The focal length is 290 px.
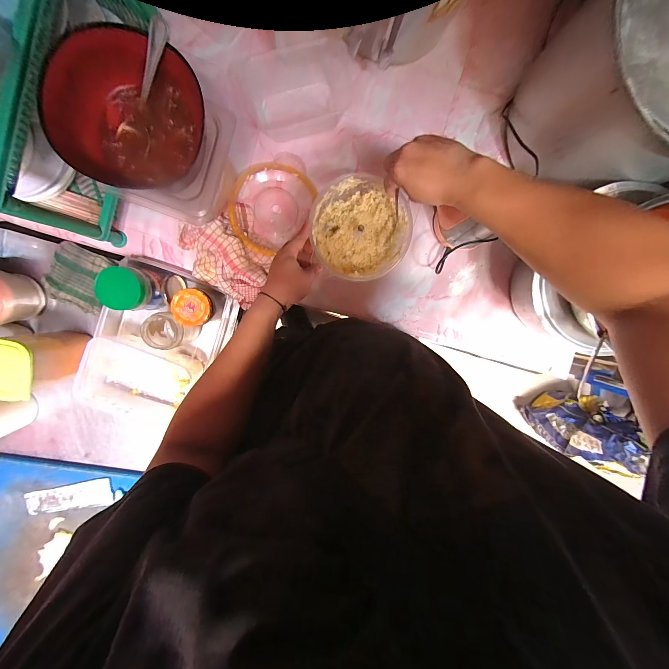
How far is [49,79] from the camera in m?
0.332

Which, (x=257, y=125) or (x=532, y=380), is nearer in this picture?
(x=257, y=125)

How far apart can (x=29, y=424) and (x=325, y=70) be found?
3.133 feet

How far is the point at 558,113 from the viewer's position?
0.453 metres

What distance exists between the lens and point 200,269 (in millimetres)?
555

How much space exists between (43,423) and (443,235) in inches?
37.17

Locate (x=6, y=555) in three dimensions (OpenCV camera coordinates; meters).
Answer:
(-0.750, 0.505, 0.665)

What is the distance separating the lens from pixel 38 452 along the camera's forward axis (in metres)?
0.649

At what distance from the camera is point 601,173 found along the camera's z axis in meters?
0.467

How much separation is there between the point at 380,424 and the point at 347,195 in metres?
0.450

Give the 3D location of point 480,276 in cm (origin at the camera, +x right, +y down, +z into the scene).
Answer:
(30.8, -12.3, 61.5)

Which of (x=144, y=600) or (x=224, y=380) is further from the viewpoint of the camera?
(x=224, y=380)

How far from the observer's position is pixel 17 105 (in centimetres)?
33.1

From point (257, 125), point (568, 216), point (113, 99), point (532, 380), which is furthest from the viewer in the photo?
point (532, 380)

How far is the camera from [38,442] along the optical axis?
643 mm

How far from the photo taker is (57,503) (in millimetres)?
644

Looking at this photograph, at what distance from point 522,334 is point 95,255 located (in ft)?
2.955

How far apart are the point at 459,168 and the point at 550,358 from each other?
515 mm

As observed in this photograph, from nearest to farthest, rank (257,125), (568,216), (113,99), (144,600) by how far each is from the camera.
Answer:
(144,600)
(568,216)
(113,99)
(257,125)

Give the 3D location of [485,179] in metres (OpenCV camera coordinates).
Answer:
(0.163, -0.167, 0.314)

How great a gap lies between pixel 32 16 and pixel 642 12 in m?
0.716

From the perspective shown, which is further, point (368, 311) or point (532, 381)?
point (532, 381)

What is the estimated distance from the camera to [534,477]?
0.198 metres
